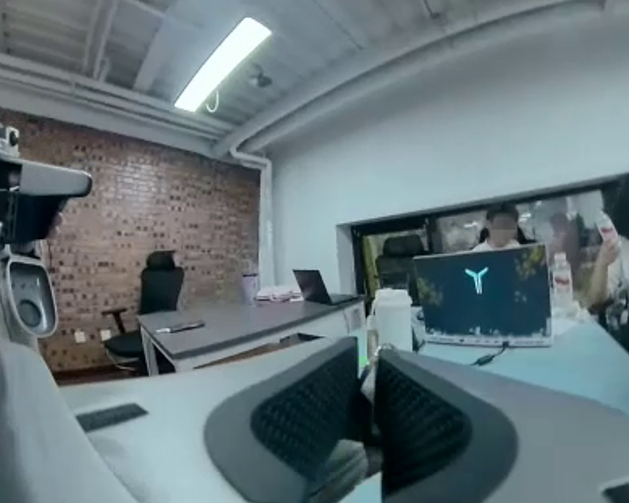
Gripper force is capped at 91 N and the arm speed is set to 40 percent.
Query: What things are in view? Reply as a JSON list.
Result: ["gripper jaws", "desks", "office chairs", "laptop", "monitor", "white container", "bottle", "ceiling light", "pipes", "people", "window"]
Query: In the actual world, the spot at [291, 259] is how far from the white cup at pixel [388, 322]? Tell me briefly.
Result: Approximately 2.28 meters.
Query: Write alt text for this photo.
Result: A wide-angle view of an office with desks, chairs and screens, seen past a pair of dark gripper jaws.
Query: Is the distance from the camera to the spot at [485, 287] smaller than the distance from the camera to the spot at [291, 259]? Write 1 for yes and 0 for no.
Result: 1
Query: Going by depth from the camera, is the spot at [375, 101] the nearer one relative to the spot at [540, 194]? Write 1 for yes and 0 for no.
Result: 0
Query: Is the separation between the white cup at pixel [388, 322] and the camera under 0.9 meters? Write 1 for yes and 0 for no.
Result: 1
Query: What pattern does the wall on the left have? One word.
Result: Brick
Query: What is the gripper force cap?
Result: The gripper force is capped at 91 N.
